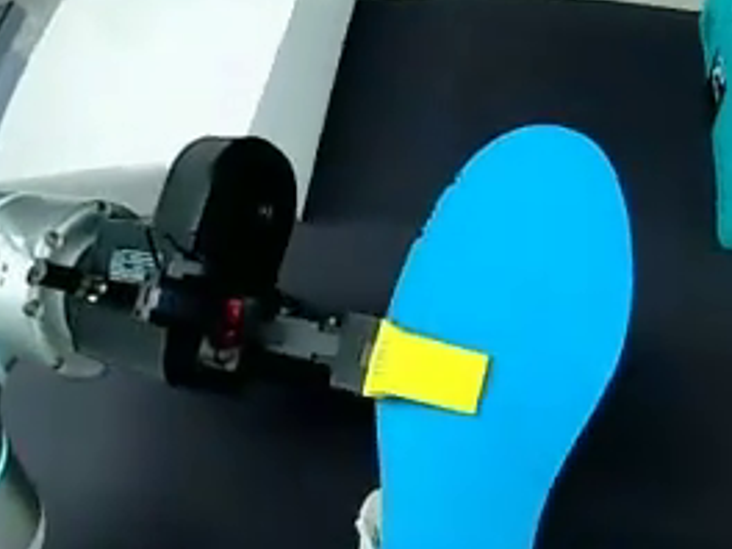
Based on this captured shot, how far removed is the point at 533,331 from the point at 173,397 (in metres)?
0.469

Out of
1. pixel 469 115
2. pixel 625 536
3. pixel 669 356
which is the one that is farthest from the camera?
pixel 469 115

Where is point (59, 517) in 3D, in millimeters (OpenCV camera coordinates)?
(-368, 271, 578)

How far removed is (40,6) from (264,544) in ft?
9.640

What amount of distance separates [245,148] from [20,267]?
121 millimetres

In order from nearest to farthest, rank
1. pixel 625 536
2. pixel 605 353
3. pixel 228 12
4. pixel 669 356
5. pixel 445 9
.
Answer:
1. pixel 605 353
2. pixel 625 536
3. pixel 669 356
4. pixel 228 12
5. pixel 445 9

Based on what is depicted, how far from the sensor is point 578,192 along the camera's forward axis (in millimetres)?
214

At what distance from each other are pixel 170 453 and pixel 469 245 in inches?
18.00

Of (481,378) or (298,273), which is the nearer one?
(481,378)

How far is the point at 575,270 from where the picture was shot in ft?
0.669

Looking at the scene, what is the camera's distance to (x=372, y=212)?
1.886 feet

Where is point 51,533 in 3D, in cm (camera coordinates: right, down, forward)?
(-38.4, 29.4, 57.5)

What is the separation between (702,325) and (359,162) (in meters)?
0.370

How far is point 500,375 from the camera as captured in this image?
201 millimetres

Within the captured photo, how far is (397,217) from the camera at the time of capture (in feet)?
1.853

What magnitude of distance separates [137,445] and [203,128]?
0.336m

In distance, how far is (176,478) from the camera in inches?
21.57

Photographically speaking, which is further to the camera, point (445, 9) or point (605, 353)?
point (445, 9)

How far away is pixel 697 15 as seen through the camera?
54.9cm

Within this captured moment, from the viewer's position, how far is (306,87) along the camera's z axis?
1.849 ft

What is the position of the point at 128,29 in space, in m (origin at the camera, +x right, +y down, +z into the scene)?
(-0.262, -0.283, 0.576)

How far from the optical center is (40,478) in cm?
60.2

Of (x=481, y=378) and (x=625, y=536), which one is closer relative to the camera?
(x=481, y=378)
